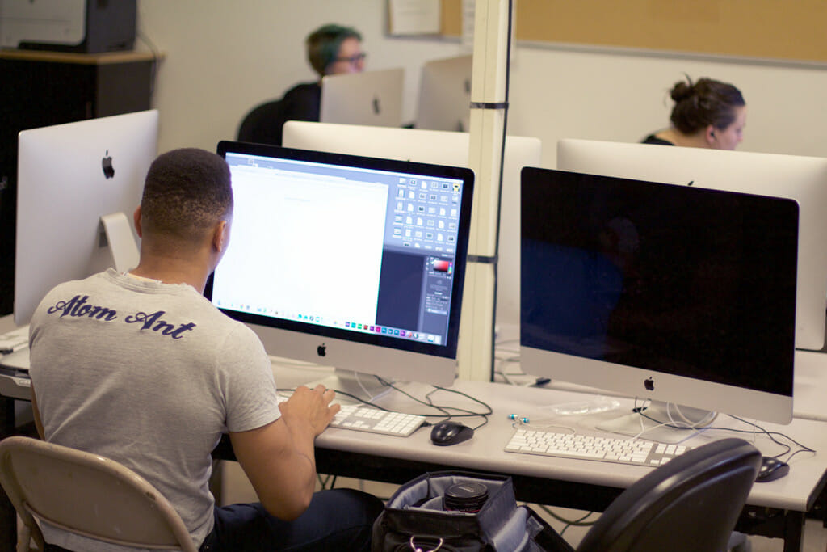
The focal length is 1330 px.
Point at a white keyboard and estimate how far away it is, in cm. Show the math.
Pixel: (593, 448)
Endpoints: (509, 441), (690, 448)
Span in the image = √((690 - 509)² + (448 - 441)²) = 181 px
True span ≈ 38.6 cm
Distance = focal length · true span / span in the image = 1330 · 38.6 / 181 = 283.6 cm
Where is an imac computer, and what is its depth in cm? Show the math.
Pixel: (659, 295)
Endpoints: (522, 235), (793, 351)
Span in the image = √((793 - 522)² + (351 - 235)²) = 295 px
True span ≈ 63.8 cm
Distance = focal length · true span / span in the image = 1330 · 63.8 / 295 = 287.6 cm
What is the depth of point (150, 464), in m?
2.561
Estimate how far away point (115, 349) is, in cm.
254.0
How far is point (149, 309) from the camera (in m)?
2.574
